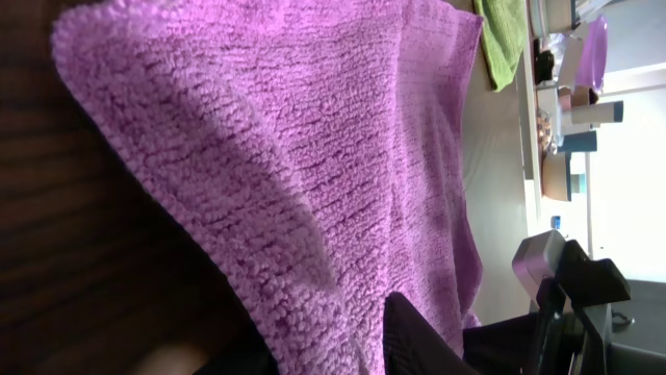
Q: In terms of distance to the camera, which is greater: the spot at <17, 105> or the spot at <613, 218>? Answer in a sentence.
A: Between the spot at <17, 105> and the spot at <613, 218>, the object deeper in the scene is the spot at <613, 218>.
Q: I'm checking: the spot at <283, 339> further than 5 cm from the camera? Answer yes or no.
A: yes
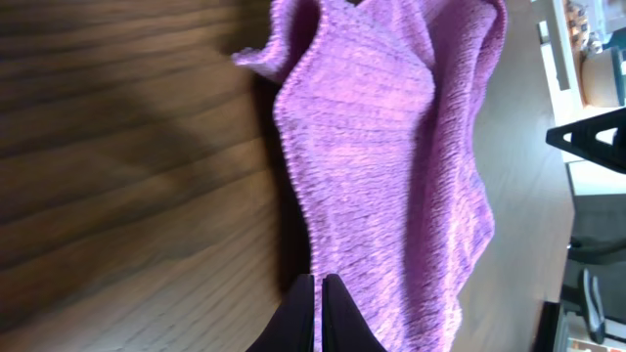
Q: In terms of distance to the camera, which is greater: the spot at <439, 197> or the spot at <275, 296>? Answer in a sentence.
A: Between the spot at <439, 197> and the spot at <275, 296>, the object deeper in the scene is the spot at <439, 197>.
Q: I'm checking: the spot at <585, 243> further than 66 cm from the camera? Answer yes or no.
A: yes
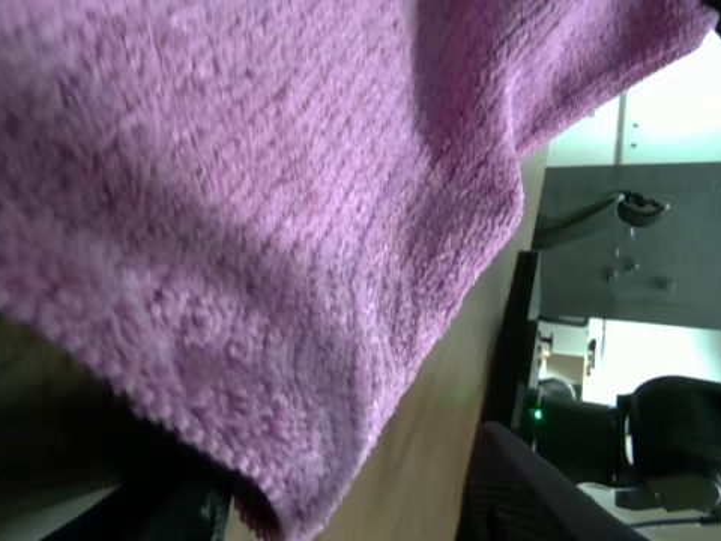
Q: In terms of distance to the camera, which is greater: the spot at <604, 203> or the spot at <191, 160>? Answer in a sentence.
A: Between the spot at <604, 203> and the spot at <191, 160>, the object deeper in the scene is the spot at <604, 203>.
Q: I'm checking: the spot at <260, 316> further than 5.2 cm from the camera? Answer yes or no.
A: yes
